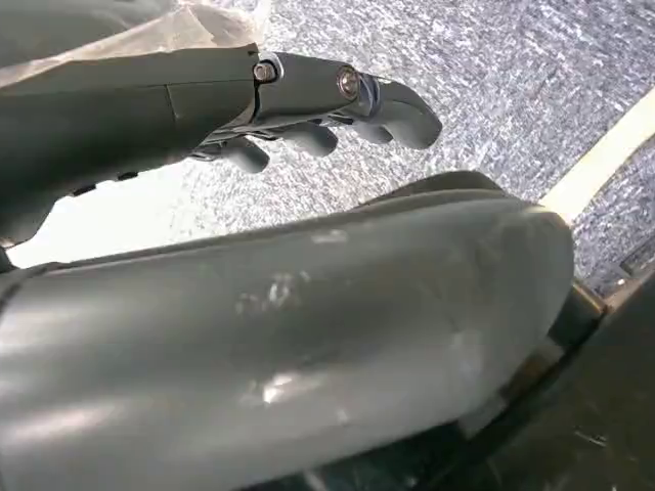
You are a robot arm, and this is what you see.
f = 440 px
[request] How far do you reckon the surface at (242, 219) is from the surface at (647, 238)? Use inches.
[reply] 27.0 in
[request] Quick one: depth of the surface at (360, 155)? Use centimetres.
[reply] 74.9 cm
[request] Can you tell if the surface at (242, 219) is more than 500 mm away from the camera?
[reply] Yes
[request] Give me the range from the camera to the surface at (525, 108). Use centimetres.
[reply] 59.3 cm
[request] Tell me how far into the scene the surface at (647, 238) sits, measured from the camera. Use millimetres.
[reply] 506 mm
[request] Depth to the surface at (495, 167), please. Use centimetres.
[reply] 61.8 cm
